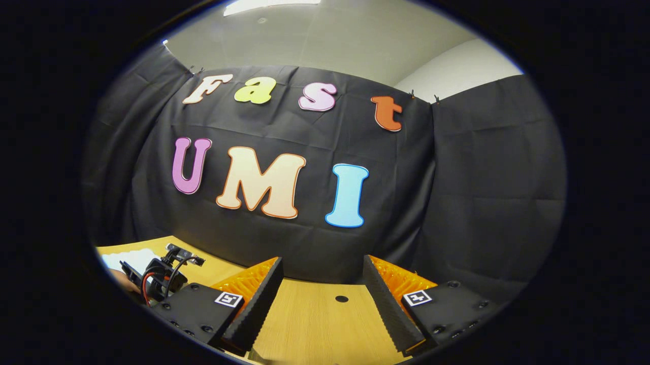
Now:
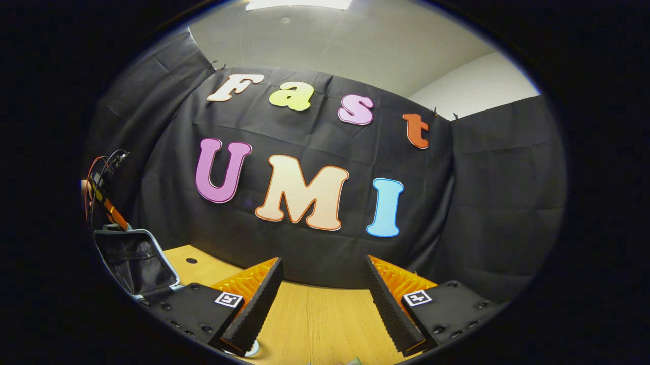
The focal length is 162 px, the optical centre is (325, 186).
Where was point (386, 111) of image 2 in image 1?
[352, 96]
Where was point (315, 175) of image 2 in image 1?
[270, 163]
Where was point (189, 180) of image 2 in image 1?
[168, 175]
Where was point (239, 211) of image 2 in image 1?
[206, 201]
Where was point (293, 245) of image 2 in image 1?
[252, 233]
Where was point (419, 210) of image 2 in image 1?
[390, 197]
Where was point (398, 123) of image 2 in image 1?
[365, 107]
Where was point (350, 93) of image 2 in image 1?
[313, 81]
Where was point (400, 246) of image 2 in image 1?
[368, 237]
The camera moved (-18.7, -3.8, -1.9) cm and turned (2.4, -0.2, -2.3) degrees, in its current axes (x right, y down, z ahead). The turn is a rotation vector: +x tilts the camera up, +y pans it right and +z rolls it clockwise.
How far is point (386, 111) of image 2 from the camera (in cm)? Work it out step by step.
Same point in image 1: (352, 96)
Lens distortion: too large to triangulate
Estimated depth: about 83.7 cm
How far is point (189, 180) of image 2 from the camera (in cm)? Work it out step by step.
Same point in image 1: (168, 175)
Lens distortion: too large to triangulate
Estimated depth: about 56.9 cm
